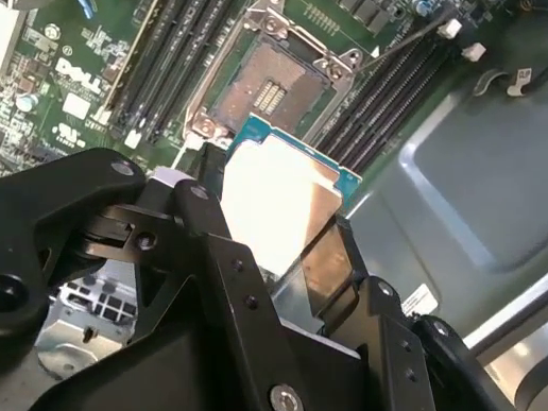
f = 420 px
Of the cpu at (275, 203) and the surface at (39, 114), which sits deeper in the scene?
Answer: the surface at (39, 114)
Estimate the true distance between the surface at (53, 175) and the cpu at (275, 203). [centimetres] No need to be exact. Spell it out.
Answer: seven centimetres
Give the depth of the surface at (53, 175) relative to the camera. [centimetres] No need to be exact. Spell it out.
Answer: nine centimetres
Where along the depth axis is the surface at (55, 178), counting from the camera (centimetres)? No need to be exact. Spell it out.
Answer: eight centimetres
